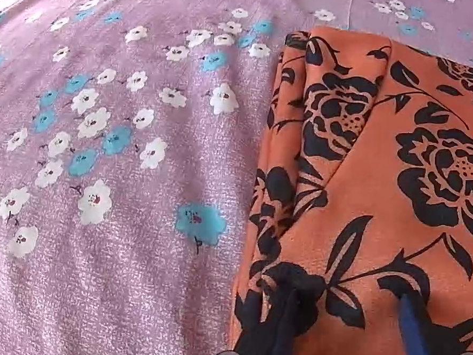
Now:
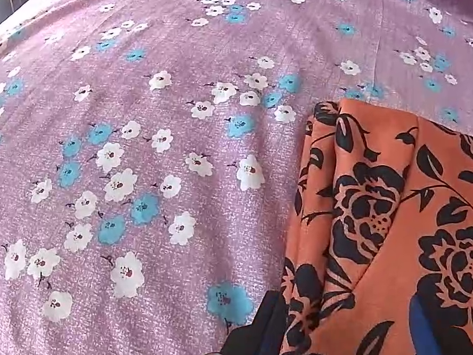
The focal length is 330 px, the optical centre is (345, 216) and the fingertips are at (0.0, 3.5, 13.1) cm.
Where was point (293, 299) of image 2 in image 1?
[264, 204]
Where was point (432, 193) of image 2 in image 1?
[409, 98]
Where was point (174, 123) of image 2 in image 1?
[149, 66]
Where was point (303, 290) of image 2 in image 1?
[274, 194]
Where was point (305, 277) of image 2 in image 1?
[276, 181]
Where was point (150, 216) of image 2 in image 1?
[121, 146]
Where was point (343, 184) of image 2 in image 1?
[312, 90]
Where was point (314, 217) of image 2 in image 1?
[285, 124]
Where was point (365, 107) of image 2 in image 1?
[335, 32]
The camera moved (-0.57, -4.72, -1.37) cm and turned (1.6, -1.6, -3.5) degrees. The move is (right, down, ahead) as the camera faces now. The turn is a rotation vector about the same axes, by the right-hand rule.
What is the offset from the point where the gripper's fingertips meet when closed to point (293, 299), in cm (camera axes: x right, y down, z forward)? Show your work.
In image 1: (264, 204)
Lens distortion: small
Corrected for the turn = (264, 204) rotated by (-1.6, 1.6, 3.5) degrees = (274, 209)
Parallax in y = 209 − 299 = -90 px
Pixels from centre = 209 − 216 = -7 px
Depth = (focal length × move down − pixels from centre × move ahead) / parallax = (330 × (-4.72) − (-7) × (-1.37)) / (-90) = (-1557.6 − 9.59) / (-90) = -1567.19 / (-90) = 17.4 cm
Right of the camera = (x − centre x) × depth / focal length = (293 − 345) × 17.4 / 330 = -2.7 cm
Down from the camera = (y − centre y) × depth / focal length = (299 − 216) × 17.4 / 330 = 4.4 cm
From the fingertips = (right, down, depth) − fingertips = (-2.7, 4.4, 17.4) − (0.0, 3.5, 13.1) = (-2.7, 0.9, 4.3) cm
If I closed now, would that point be between the fingertips? no
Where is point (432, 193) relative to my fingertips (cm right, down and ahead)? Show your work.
In image 1: (409, 98)
Lens distortion: small
Corrected for the turn = (409, 98) rotated by (-1.6, 1.6, 3.5) degrees = (425, 112)
Parallax in y = 112 − 193 = -81 px
Pixels from centre = 112 − 216 = -104 px
Depth = (focal length × move down − pixels from centre × move ahead) / parallax = (330 × (-4.72) − (-104) × (-1.37)) / (-81) = (-1557.6 − 142.48) / (-81) = -1700.08 / (-81) = 21.0 cm
Right of the camera ≈ 5.7 cm
Down from the camera ≈ -1.5 cm
From the fingertips = (right, down, depth) − fingertips = (5.7, -1.5, 21.0) − (0.0, 3.5, 13.1) = (5.7, -5.0, 7.9) cm
If I closed now, would that point be between the fingertips? no
